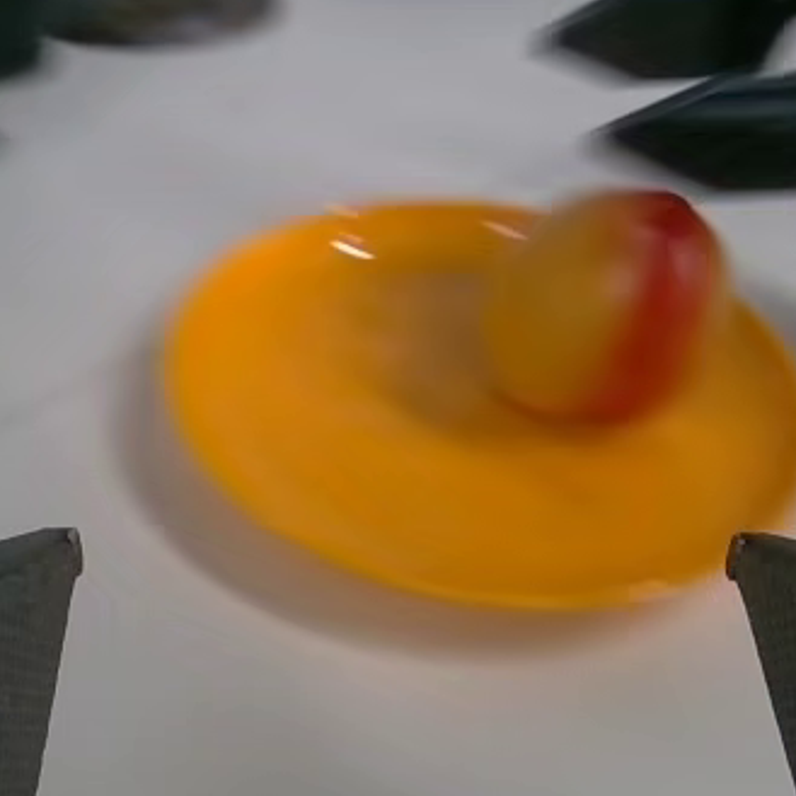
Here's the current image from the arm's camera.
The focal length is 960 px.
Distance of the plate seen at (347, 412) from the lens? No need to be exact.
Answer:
It's about 29 centimetres away.
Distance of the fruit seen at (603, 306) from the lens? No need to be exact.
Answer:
It's about 26 centimetres away.
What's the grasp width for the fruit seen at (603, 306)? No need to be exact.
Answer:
Looks like 7 centimetres.
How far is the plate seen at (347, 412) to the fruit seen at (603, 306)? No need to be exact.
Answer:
They're about 8 centimetres apart.
